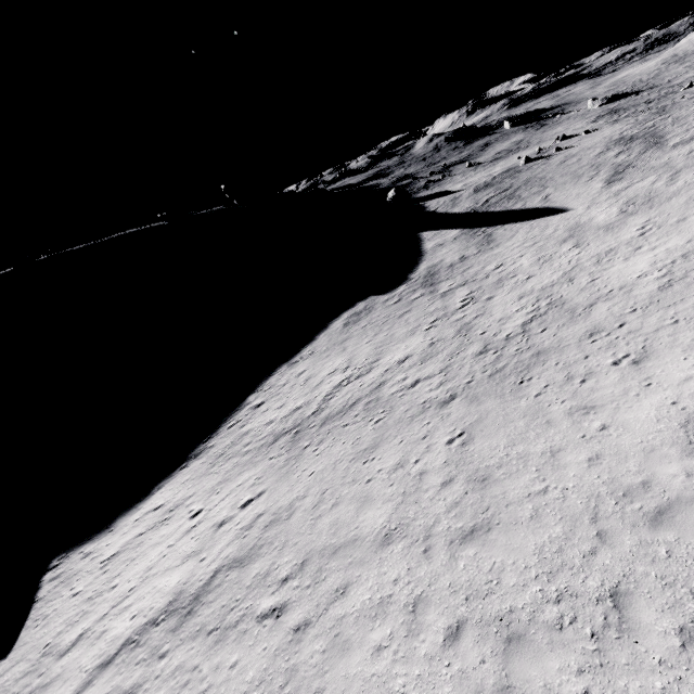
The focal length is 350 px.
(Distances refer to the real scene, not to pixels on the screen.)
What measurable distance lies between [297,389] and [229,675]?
15.9m

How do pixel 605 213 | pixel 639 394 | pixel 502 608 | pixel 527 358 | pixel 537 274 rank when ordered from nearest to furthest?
1. pixel 502 608
2. pixel 639 394
3. pixel 527 358
4. pixel 537 274
5. pixel 605 213

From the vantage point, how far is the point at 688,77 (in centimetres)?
7612

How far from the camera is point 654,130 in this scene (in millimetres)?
38625

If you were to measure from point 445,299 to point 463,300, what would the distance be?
76.4 inches

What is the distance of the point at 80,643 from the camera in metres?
13.2

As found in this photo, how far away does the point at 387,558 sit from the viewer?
32.3ft

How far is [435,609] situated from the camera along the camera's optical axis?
8.11 m

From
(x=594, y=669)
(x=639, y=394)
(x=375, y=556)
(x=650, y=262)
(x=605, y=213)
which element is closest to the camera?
(x=594, y=669)

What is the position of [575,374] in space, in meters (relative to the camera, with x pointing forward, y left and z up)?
(12.95, -8.52, -1.03)

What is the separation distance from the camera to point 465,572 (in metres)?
8.52

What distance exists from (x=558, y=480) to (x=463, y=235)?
3536 centimetres

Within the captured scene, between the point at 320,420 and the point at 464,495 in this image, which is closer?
the point at 464,495

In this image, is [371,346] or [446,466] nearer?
[446,466]

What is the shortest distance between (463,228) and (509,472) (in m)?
37.3

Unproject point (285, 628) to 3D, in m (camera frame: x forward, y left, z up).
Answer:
(9.49, 1.68, -7.70)

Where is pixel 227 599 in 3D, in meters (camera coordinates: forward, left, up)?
(11.47, 3.96, -8.33)

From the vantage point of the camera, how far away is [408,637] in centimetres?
789

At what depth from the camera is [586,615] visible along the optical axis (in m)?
6.79

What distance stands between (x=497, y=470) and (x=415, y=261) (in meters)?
31.9

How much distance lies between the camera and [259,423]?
73.8 ft

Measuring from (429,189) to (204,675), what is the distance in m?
86.4

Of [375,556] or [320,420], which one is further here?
[320,420]
